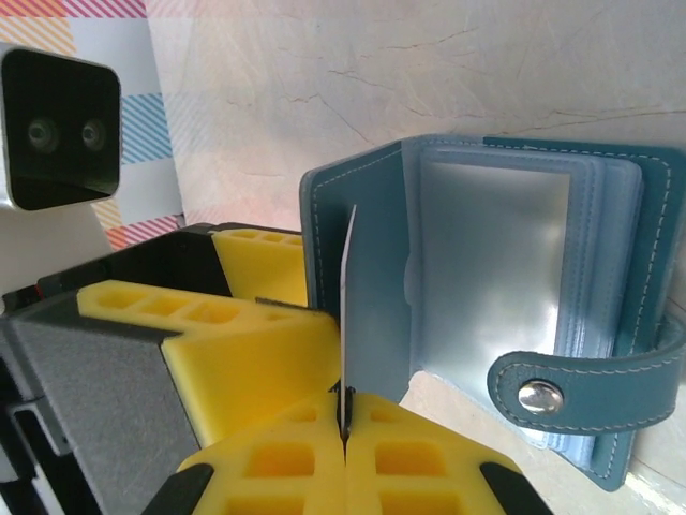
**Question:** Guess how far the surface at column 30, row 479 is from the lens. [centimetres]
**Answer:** It's 10.4 centimetres away.

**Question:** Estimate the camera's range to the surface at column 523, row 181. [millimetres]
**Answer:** Approximately 118 millimetres.

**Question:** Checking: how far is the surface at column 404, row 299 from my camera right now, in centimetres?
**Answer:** 15.4 centimetres from the camera.

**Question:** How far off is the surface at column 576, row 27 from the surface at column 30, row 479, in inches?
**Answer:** It comes to 7.1 inches.

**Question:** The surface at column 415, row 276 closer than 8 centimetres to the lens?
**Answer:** no

